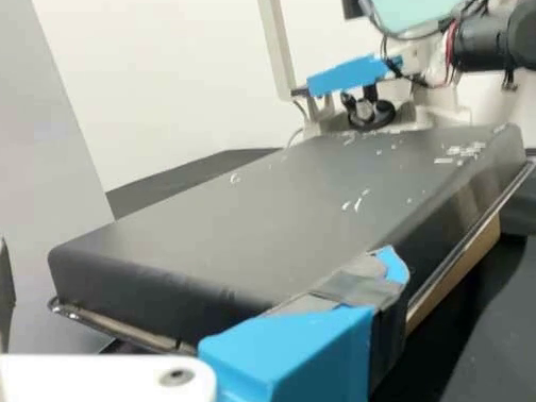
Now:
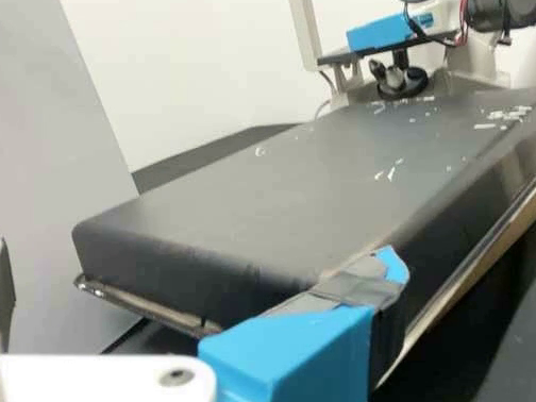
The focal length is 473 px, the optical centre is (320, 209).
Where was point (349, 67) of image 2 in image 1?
[321, 98]
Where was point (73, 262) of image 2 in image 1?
[47, 285]
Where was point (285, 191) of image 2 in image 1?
[259, 219]
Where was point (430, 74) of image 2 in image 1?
[397, 108]
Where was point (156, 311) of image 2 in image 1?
[131, 333]
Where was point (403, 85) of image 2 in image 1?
[372, 117]
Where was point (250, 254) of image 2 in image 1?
[225, 278]
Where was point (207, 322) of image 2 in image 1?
[182, 344]
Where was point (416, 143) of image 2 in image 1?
[381, 174]
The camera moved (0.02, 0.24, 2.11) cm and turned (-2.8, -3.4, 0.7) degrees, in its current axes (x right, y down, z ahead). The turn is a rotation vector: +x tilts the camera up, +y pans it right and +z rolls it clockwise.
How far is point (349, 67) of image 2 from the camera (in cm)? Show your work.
In image 1: (321, 98)
Lens distortion: small
Corrected for the turn = (321, 98) rotated by (2.8, 3.4, -0.7) degrees = (348, 73)
Shift in y = 73 - 67 = 6 px, too small to triangulate
Depth: about 71.8 cm
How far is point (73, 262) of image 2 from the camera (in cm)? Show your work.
In image 1: (47, 285)
Lens distortion: small
Corrected for the turn = (47, 285) rotated by (2.8, 3.4, -0.7) degrees = (86, 262)
Shift in x = 86 - 73 = 13 px
Pixels from centre = 86 - 320 = -234 px
Depth = (focal length * move right - pixels from centre * move ahead) / shift = (473 * 0.02 - (-234) * 2.11) / 13 = (9.46 - (-493.74)) / 13 = 503.2 / 13 = 38.7 cm
